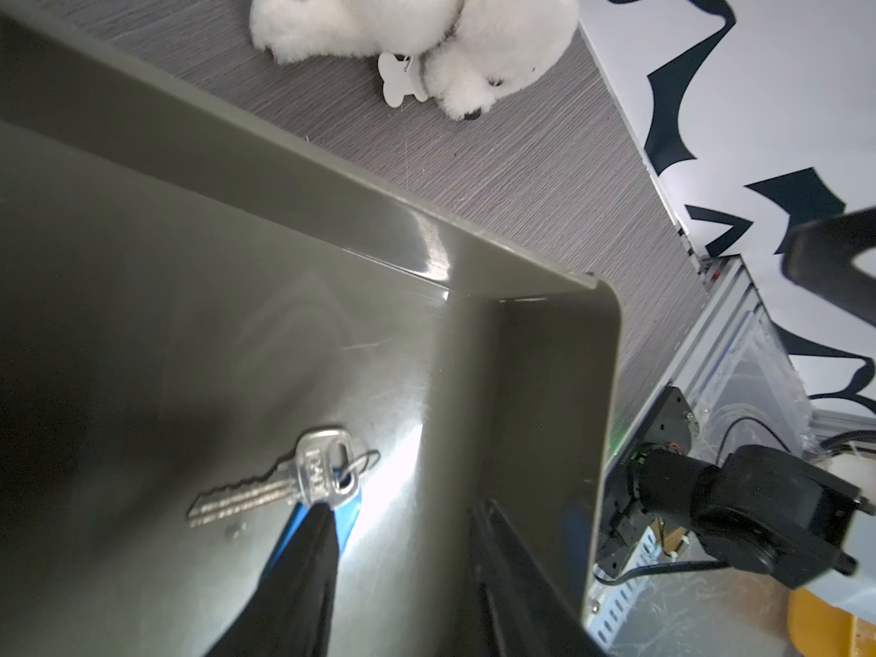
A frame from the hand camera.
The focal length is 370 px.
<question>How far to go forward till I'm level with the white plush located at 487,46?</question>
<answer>242 mm</answer>
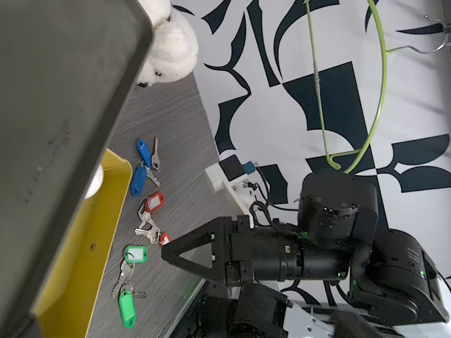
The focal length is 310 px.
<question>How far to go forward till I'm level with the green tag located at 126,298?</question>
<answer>235 mm</answer>
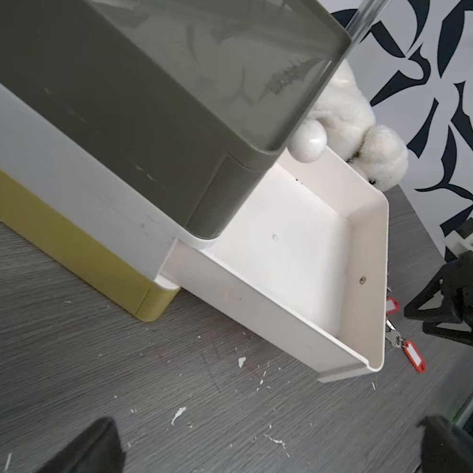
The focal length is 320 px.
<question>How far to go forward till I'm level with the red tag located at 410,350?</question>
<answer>291 mm</answer>
